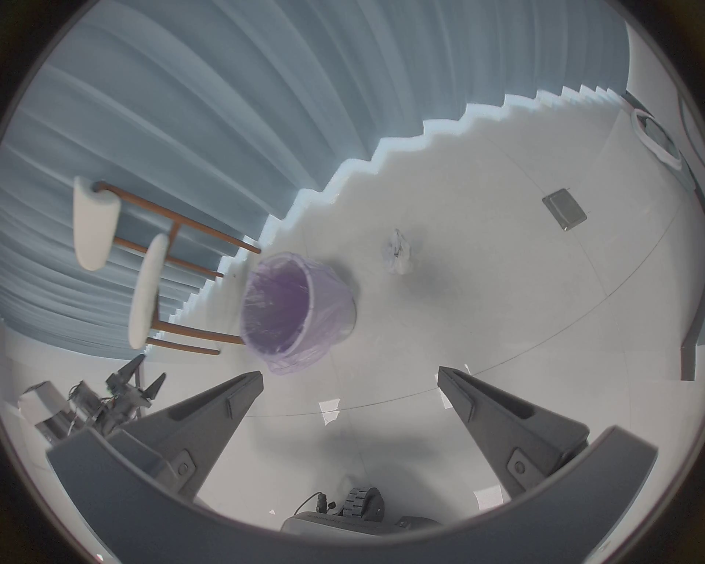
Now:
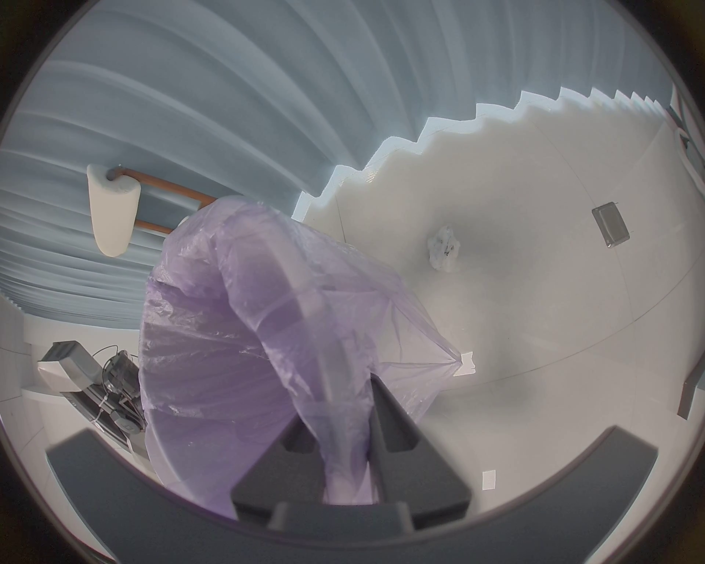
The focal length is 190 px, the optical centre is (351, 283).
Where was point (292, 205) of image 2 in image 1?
[259, 227]
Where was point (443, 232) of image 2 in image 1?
[392, 236]
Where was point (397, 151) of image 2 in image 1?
[355, 173]
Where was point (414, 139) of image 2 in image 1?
[368, 159]
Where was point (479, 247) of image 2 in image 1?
[432, 249]
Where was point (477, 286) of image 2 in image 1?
[434, 287]
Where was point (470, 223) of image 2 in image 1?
[422, 228]
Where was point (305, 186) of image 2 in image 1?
[271, 209]
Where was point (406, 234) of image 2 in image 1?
[363, 245]
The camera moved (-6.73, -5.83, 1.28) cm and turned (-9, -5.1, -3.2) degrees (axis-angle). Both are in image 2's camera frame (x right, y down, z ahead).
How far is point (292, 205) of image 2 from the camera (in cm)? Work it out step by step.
Match in image 1: (259, 227)
Lens distortion: too large to triangulate
Depth ≈ 78.5 cm
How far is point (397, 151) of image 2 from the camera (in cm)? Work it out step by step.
Match in image 1: (355, 173)
Lens distortion: too large to triangulate
Depth ≈ 61.7 cm
